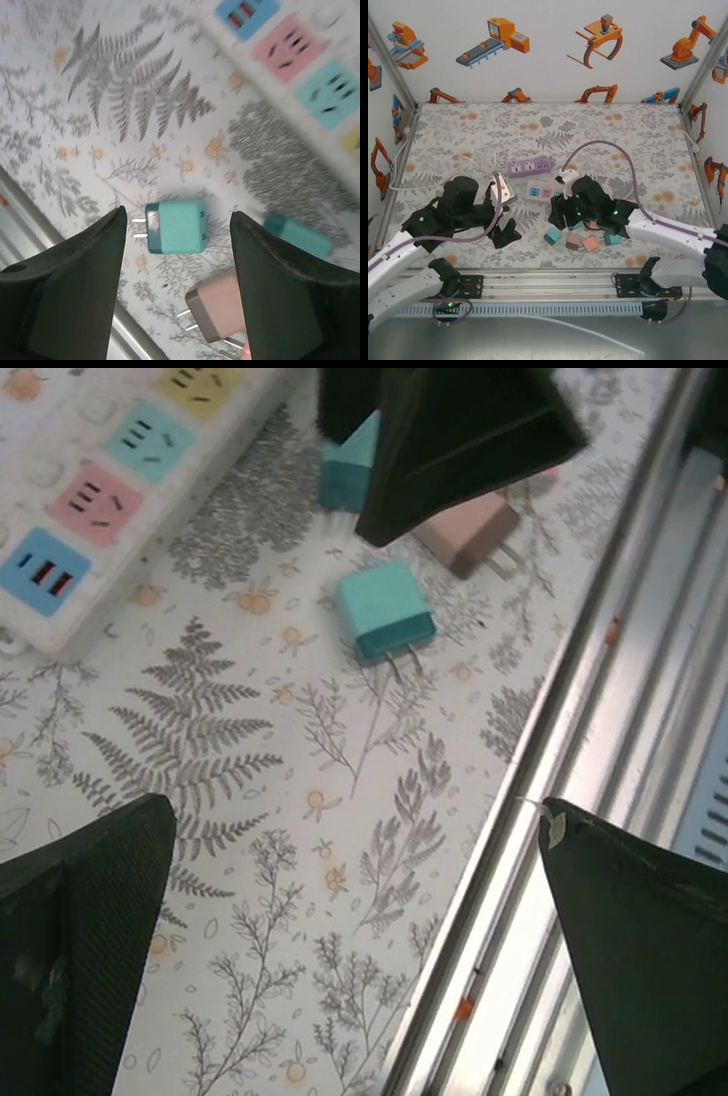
In which lateral direction, left or right, does the metal rail seen at 599,748 sit relative to the gripper? Tell me briefly. Hmm, right.
Would the gripper still be short of the metal rail seen at 599,748 after advancing 6 centimetres in the direction it points? (Y/N) Y.
